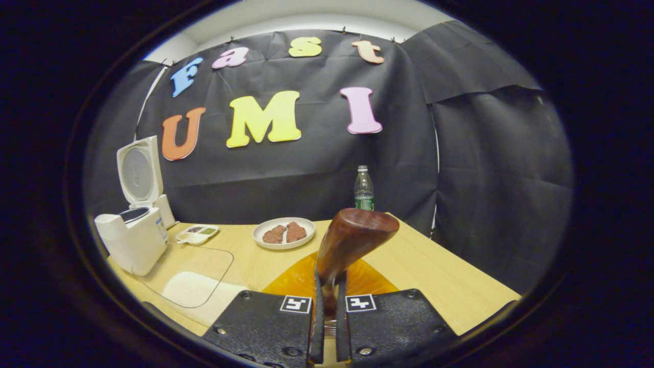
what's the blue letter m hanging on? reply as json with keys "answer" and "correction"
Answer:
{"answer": "a black curtain or cloth", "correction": "the m is yellow, not blue"}
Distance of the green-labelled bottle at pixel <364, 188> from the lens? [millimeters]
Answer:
501 mm
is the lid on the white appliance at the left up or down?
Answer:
up, it's open
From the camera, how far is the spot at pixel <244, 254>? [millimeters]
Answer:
378 mm
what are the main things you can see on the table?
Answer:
white appliance, plate of brown food, bottle, small white tray
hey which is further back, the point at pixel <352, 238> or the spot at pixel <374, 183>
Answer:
the spot at pixel <374, 183>
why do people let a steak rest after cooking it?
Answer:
so it keeps its juices
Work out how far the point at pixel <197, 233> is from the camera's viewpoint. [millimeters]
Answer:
441 mm
